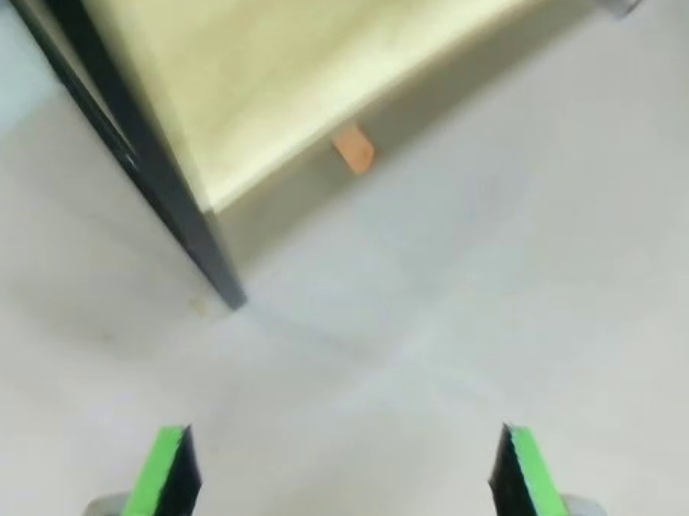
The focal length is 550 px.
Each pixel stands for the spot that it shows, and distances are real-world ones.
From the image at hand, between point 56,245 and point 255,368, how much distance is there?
15.0 centimetres

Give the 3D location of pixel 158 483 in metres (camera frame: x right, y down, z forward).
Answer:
(-0.041, 0.049, 0.108)

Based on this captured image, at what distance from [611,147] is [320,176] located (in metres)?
0.217

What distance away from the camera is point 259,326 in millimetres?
320

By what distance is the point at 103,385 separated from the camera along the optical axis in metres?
0.301

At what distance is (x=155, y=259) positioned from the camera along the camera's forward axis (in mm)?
322

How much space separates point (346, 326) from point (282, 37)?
0.614 ft

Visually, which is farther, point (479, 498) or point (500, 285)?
point (500, 285)

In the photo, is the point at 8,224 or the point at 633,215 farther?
the point at 633,215

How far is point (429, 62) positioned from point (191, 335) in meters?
0.209

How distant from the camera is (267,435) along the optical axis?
30.6cm

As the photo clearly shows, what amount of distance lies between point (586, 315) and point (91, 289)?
319 mm

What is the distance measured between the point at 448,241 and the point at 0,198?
0.300 m

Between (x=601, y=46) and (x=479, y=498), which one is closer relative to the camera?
(x=479, y=498)

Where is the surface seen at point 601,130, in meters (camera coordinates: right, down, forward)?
(0.192, -0.096, 0.374)

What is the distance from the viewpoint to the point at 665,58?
0.399 meters

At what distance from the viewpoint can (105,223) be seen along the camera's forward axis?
0.324 metres

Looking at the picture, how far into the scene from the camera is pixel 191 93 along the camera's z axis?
17.4 centimetres

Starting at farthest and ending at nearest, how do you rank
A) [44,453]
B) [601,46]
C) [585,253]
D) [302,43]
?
[601,46], [585,253], [44,453], [302,43]

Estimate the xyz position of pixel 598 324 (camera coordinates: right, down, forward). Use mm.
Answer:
(171, 43, 341)

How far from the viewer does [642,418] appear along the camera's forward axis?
33.1 cm

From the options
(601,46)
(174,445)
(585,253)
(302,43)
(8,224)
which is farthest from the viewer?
(601,46)

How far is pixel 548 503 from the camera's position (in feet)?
0.331
